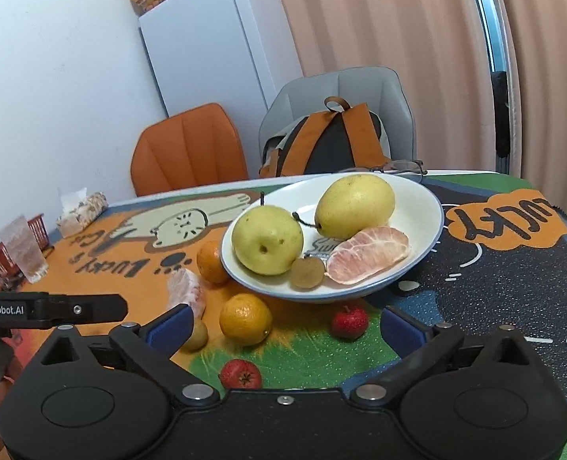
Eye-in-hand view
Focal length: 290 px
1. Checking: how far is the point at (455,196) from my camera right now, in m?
I'd say 0.315 metres.
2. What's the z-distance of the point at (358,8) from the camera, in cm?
106.8 centimetres, roughly.
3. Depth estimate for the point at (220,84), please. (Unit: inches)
Around 41.6 inches.
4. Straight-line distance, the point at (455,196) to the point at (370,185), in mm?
Around 144 millimetres, point to point.
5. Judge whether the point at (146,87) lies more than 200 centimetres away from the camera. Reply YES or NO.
NO
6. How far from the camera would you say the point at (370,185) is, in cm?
25.5 centimetres, roughly.
